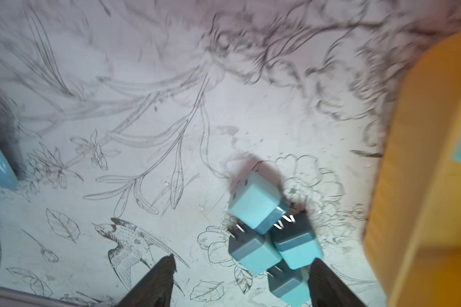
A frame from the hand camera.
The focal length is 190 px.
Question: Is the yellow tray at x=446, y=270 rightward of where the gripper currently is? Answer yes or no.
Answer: Yes

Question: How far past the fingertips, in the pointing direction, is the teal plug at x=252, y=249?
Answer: Approximately 71 mm

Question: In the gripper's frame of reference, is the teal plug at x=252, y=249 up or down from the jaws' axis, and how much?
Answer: 73 mm down

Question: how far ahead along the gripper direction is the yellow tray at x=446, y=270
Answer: Approximately 76 mm

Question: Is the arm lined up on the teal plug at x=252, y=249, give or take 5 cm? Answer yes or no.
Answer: No

